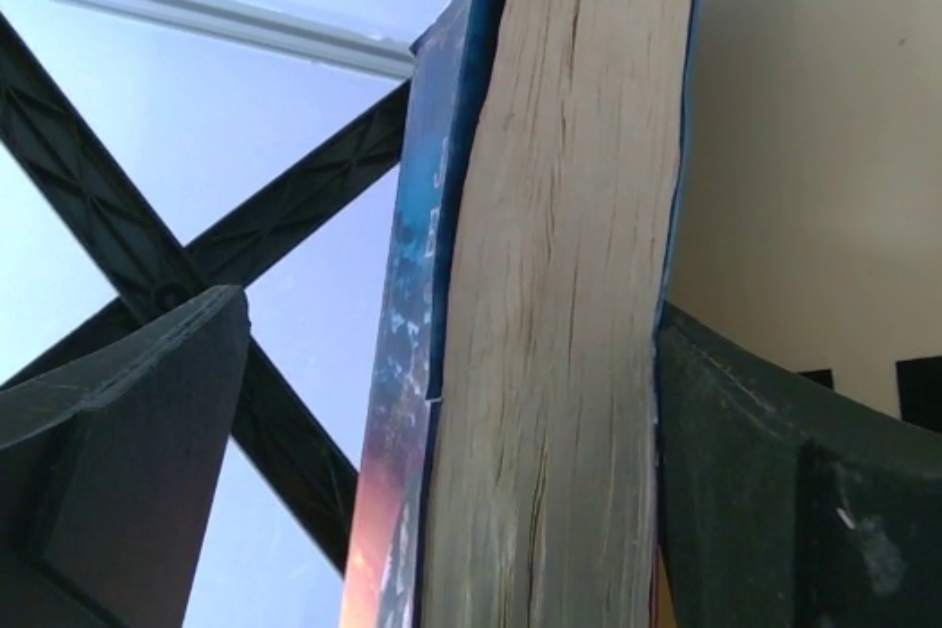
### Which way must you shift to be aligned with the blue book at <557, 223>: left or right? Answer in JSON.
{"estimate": "right"}

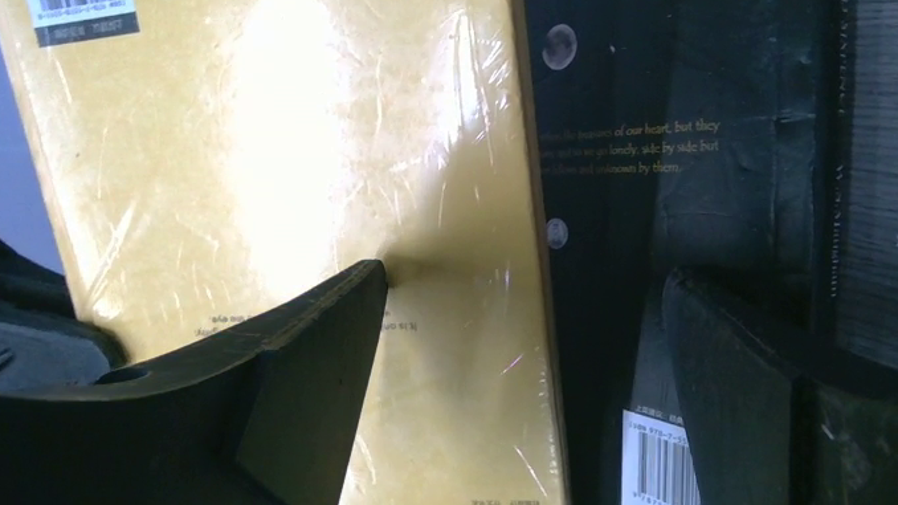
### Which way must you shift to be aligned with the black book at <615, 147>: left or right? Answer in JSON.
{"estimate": "right"}

